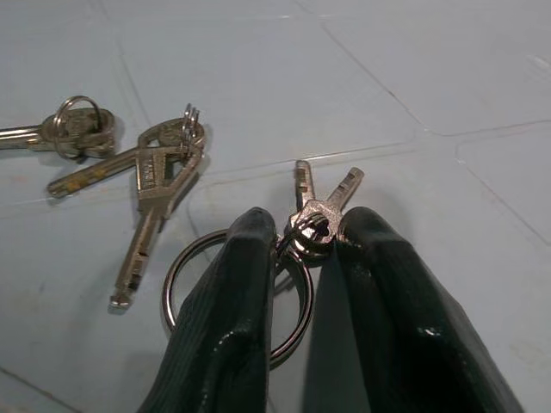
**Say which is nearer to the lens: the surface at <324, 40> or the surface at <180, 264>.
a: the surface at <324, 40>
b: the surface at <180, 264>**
b

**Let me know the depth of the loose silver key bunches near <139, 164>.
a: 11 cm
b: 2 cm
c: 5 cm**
a

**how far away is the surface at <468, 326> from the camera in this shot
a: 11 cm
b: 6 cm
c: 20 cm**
b

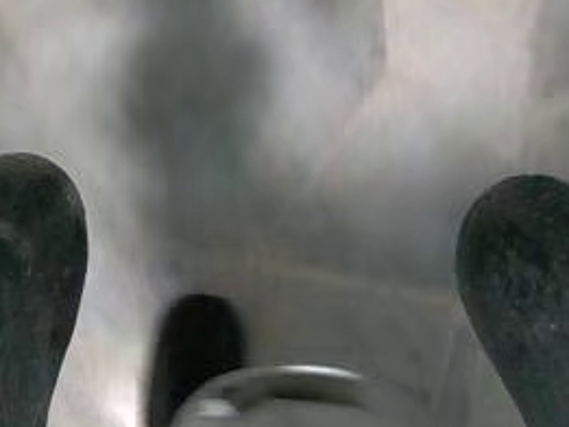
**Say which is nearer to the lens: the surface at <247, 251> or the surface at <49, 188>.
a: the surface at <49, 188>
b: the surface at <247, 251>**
a

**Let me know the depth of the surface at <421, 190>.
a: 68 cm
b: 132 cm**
a

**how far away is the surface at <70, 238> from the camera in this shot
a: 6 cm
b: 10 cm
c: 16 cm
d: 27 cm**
b

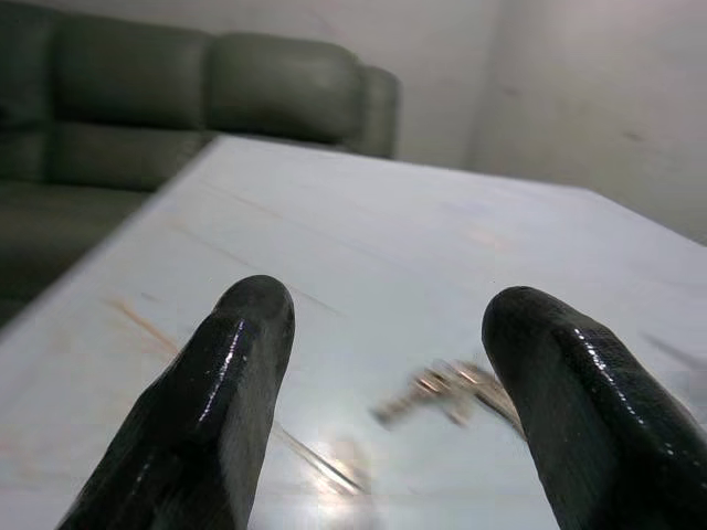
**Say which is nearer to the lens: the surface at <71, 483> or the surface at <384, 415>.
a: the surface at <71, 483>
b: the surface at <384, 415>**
a

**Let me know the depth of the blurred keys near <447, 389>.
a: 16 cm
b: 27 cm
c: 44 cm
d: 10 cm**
b

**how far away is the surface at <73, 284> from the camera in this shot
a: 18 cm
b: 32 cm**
b

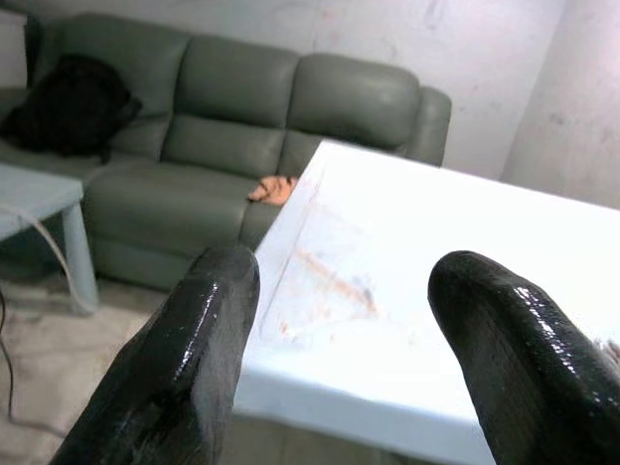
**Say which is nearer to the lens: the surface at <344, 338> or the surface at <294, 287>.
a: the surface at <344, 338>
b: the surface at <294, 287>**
a

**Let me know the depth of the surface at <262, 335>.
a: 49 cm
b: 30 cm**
b

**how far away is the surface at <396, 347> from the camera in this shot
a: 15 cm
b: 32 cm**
b

